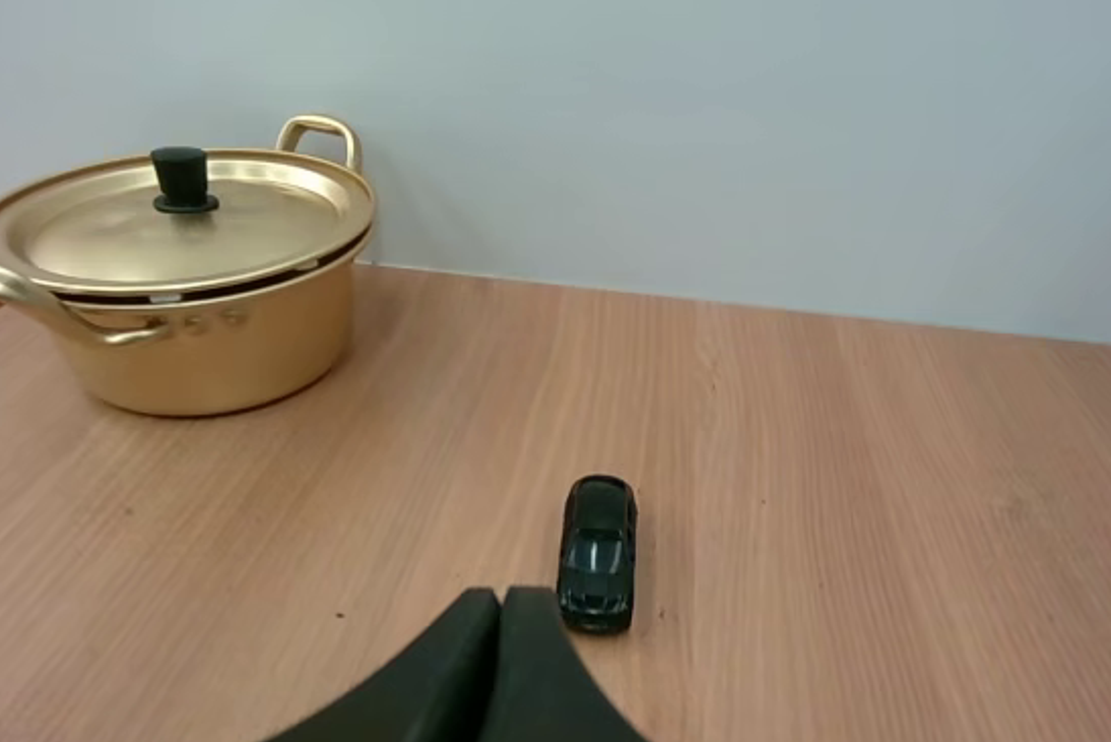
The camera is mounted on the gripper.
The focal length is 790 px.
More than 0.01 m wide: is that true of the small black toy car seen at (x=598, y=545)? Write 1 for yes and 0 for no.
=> 1
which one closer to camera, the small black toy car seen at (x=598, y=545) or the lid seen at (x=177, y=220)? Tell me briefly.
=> The small black toy car is closest.
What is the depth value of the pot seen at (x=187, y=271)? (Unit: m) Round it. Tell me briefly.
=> Its depth is about 0.31 m.
